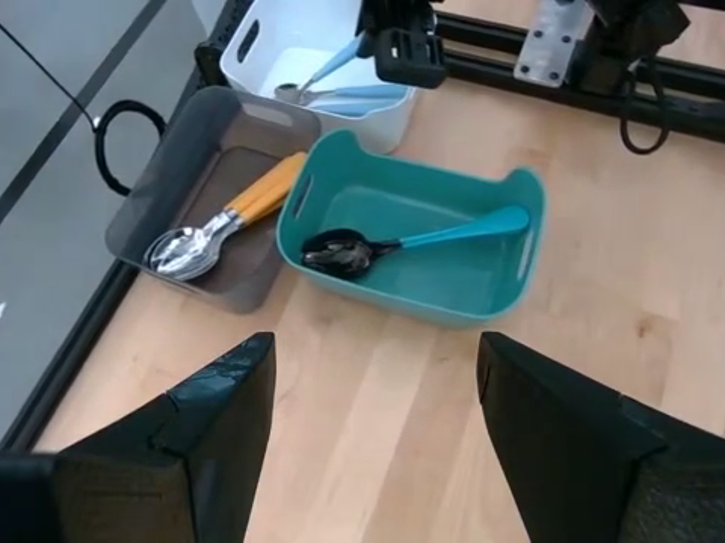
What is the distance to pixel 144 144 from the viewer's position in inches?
61.59

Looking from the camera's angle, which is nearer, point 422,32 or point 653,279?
point 422,32

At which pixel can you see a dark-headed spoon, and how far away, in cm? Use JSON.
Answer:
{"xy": [408, 243], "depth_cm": 45.4}

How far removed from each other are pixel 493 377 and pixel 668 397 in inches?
15.71

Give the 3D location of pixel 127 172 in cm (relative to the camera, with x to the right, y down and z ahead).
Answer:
(-75.9, -31.9, 152.6)

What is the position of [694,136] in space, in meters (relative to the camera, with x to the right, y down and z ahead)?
(0.335, -0.137, 0.517)

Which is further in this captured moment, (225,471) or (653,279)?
(653,279)

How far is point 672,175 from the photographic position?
1.639 ft

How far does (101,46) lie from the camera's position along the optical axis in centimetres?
182.6

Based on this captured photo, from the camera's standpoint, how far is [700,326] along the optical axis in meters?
0.439

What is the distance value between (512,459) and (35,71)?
2.285 m

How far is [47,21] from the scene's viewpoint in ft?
6.216

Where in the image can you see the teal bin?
(514, 287)

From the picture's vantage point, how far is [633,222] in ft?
1.580

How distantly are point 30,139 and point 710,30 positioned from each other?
6.337ft

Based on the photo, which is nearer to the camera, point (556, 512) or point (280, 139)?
point (556, 512)

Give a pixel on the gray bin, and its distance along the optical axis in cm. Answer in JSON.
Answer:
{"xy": [166, 168], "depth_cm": 46.9}

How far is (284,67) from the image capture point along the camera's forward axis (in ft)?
1.890

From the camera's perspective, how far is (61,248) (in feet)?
4.867

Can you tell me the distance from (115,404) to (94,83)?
173.0cm
